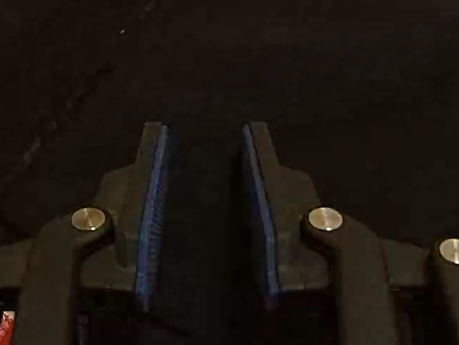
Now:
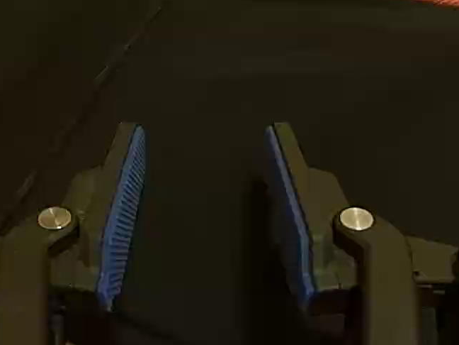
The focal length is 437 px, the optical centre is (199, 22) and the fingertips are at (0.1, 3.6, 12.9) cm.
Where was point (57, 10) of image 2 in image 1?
out of view
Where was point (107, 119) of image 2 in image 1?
[122, 88]
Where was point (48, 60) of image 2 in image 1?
[65, 19]
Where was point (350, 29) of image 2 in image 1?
[395, 3]
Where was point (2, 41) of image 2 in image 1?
out of view
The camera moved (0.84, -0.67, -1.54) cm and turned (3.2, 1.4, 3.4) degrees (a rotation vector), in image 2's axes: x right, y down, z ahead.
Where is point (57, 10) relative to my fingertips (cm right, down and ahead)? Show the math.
Same point in image 1: out of view, so can't triangulate
Depth ≈ 21.5 cm
Right of the camera ≈ -7.3 cm
Down from the camera ≈ -0.6 cm
Offset = (right, down, depth) - fingertips = (-7.3, -0.6, 21.5) - (0.1, 3.6, 12.9) = (-7.4, -4.2, 8.6) cm
Between the fingers? no
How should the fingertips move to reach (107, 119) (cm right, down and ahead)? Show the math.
Same point in image 1: (122, 88)
Lens distortion: too large to triangulate
Depth ≈ 16.5 cm
Right of the camera ≈ -3.6 cm
Down from the camera ≈ 3.8 cm
Offset = (right, down, depth) - fingertips = (-3.6, 3.8, 16.5) - (0.1, 3.6, 12.9) = (-3.7, 0.2, 3.6) cm
Between the fingers? no
